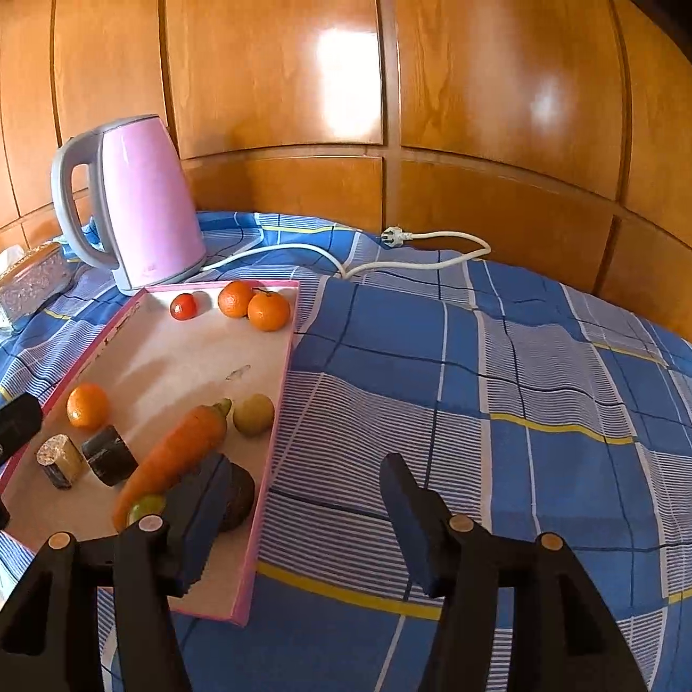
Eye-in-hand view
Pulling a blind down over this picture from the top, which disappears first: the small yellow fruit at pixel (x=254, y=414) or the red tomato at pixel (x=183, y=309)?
the red tomato

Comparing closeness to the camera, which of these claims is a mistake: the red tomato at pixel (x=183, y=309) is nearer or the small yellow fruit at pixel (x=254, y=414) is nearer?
the red tomato is nearer

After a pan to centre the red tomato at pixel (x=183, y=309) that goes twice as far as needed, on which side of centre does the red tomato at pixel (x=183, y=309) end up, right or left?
right

